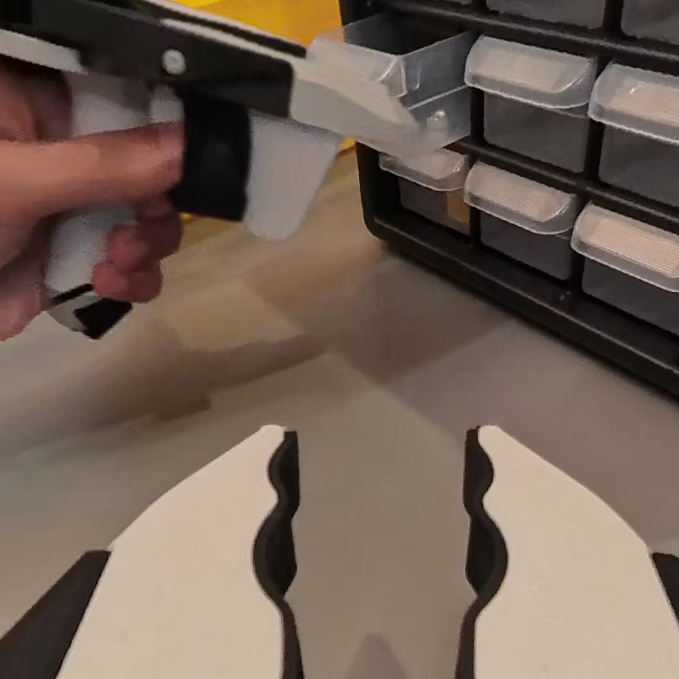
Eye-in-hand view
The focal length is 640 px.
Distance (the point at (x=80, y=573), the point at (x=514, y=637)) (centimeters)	5.9
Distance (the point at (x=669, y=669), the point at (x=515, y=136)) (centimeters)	24.6
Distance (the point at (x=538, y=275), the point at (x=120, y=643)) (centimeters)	26.0
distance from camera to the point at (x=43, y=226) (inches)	10.2
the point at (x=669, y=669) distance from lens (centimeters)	6.5
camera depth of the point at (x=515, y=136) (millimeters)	280
